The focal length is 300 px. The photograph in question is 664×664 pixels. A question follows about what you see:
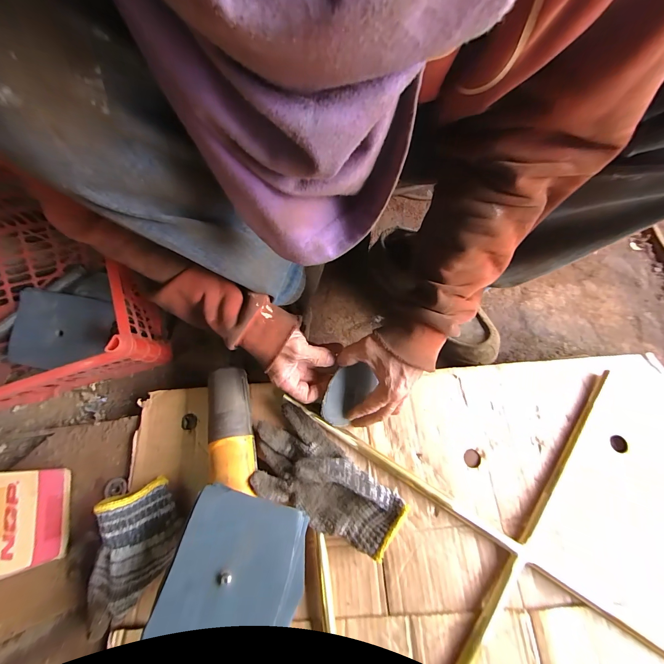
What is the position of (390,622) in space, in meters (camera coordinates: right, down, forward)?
(0.069, 0.344, 0.355)

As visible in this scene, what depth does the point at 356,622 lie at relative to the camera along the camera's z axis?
356 mm

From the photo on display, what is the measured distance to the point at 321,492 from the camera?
1.297 ft

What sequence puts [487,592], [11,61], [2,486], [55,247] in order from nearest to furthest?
[11,61]
[2,486]
[487,592]
[55,247]

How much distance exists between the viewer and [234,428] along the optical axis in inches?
15.41

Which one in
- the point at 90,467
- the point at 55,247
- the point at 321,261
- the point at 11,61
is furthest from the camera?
the point at 55,247

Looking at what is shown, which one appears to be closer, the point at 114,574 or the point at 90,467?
the point at 114,574

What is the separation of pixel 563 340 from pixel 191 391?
2.135ft

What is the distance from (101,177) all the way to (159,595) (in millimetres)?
372

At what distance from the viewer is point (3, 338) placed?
475 mm

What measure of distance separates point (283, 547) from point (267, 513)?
3.7 centimetres

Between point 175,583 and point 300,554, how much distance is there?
0.411 feet

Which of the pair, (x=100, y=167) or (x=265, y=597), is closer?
(x=100, y=167)

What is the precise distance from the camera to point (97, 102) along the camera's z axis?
0.452 ft

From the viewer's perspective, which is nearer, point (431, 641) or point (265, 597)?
point (265, 597)

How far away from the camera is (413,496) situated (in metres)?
0.41

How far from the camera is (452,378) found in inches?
18.77

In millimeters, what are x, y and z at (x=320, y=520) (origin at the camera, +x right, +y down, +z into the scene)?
(-14, 236, 376)

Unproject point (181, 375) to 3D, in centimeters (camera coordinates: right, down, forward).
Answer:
(-25.7, 7.4, 51.3)

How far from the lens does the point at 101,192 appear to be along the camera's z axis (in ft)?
0.57

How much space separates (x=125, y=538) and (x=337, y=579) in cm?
25.8

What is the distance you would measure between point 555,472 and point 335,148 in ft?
1.65

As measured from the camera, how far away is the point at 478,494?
16.23 inches
